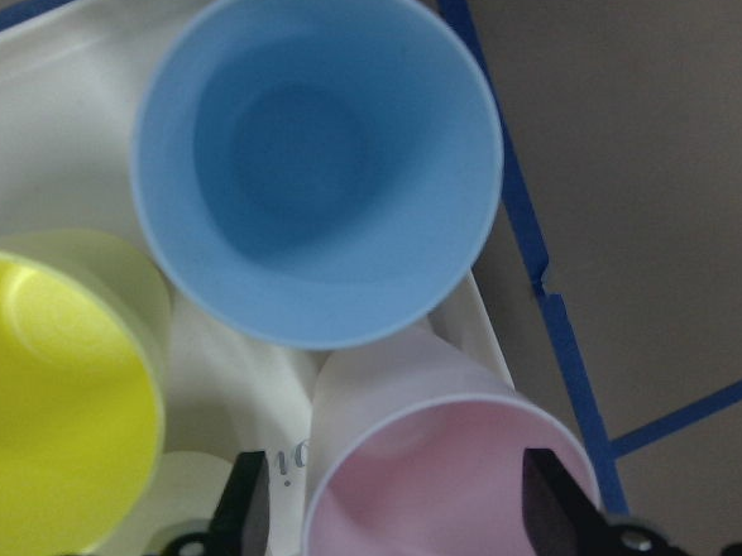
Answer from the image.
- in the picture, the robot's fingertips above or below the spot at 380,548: above
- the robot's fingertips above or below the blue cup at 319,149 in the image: below
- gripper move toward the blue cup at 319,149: left 22 mm / up 92 mm / forward 43 mm
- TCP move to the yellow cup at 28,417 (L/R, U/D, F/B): left 104 mm / up 14 mm / forward 7 mm
